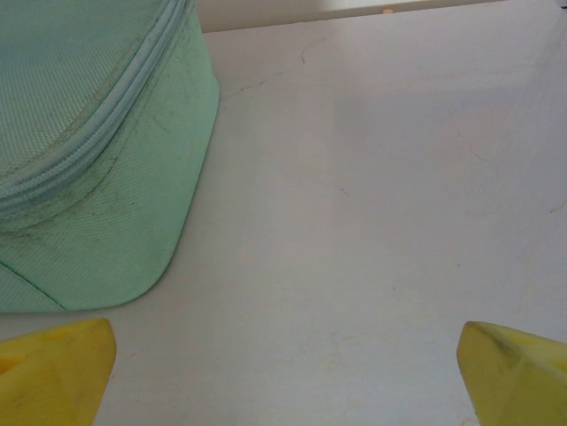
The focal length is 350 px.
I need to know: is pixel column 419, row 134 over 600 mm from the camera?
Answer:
No.
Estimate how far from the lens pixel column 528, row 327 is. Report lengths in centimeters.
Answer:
Approximately 15 cm.
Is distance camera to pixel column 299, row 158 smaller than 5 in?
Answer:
No.
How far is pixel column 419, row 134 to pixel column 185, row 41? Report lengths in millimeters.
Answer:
Approximately 167 mm.
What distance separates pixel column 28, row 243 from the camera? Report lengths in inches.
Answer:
Approximately 5 in.
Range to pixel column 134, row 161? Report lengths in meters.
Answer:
Approximately 0.16 m.
